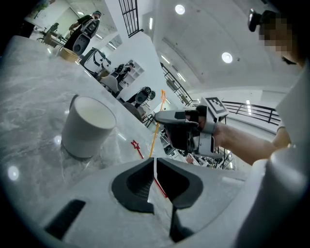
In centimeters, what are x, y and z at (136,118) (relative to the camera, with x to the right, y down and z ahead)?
(-15.5, -2.6, 59.3)

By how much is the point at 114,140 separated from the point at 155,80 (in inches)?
153.98

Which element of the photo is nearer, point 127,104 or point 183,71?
point 127,104

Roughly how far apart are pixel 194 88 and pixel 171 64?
3.623 meters

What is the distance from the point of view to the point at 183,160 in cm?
304.8

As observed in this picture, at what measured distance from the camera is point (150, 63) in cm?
312.8

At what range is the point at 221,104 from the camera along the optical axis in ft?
0.514

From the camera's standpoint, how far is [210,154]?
127mm

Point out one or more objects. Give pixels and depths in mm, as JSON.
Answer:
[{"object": "cup", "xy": [89, 127], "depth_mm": 79}]

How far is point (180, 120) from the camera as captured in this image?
6.40 inches

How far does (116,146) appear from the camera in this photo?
0.208 meters

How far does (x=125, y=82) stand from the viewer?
3110 millimetres

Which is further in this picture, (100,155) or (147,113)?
(147,113)

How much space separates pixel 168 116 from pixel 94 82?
61.9cm

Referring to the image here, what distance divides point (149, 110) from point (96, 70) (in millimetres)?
3087

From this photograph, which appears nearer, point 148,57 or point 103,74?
point 103,74

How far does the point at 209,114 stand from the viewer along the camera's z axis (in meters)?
0.141

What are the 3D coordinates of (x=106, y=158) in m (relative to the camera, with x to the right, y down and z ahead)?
(-0.119, 0.089, 0.148)
